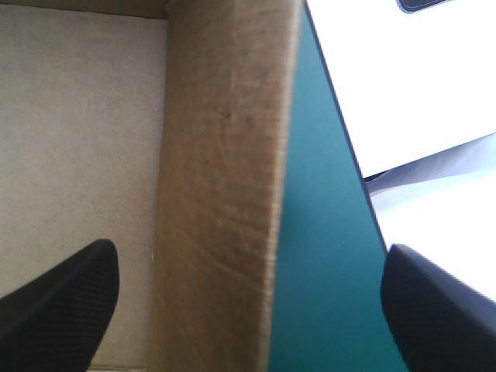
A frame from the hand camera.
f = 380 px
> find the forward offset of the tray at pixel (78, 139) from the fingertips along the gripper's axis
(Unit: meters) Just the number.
0.084
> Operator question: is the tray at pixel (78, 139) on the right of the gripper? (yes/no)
No
